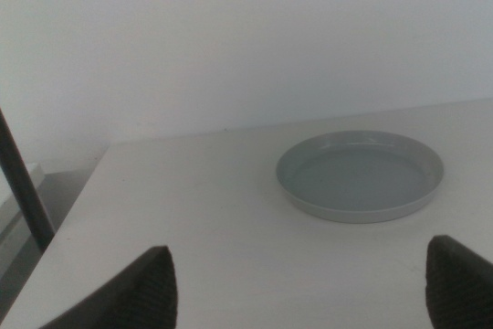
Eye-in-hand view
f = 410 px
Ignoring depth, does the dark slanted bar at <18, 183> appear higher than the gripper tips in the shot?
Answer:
Yes.
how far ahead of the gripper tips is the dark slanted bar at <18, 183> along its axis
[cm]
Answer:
Approximately 26.3 cm.
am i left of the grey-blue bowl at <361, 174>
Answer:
Yes.
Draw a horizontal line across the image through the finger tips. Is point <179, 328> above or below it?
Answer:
Below.
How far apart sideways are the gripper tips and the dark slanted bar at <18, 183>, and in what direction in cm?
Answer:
Left 26.3 cm.
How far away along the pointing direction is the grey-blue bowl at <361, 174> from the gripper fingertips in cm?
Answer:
Approximately 35.5 cm.
